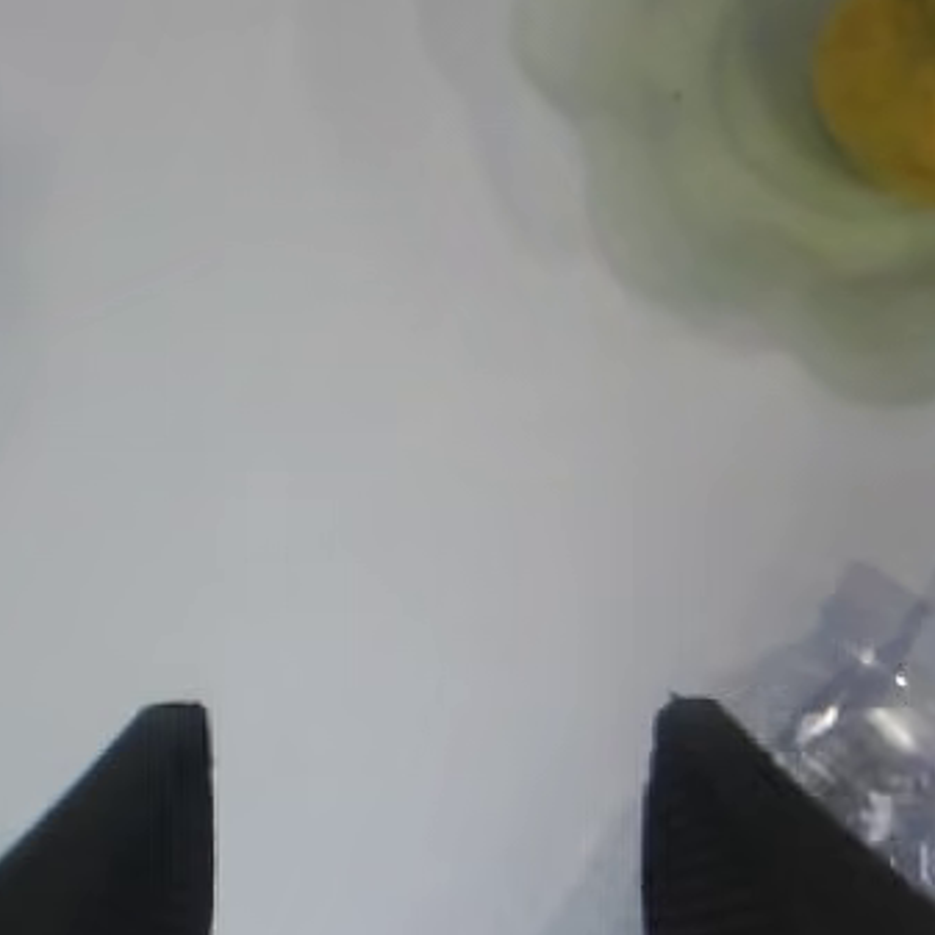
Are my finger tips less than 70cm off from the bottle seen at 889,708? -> Yes
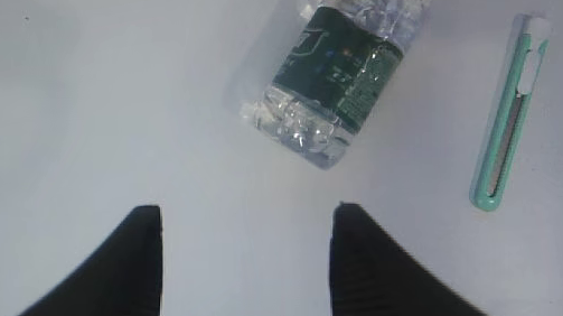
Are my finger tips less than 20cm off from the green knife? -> No
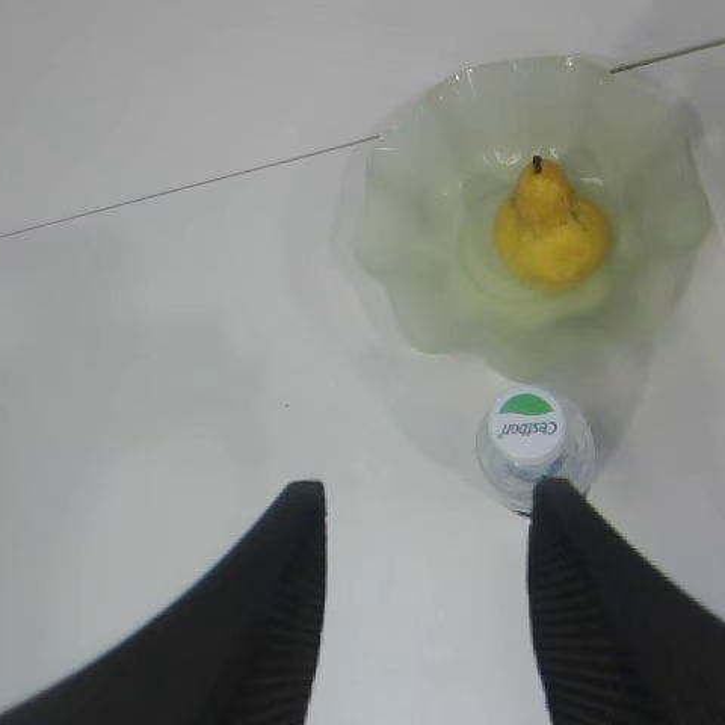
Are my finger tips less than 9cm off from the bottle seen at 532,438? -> No
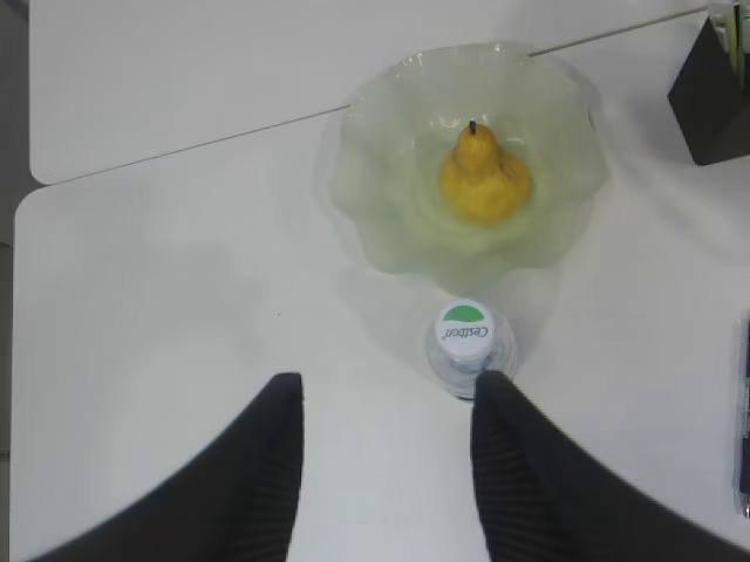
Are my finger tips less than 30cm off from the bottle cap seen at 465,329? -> Yes
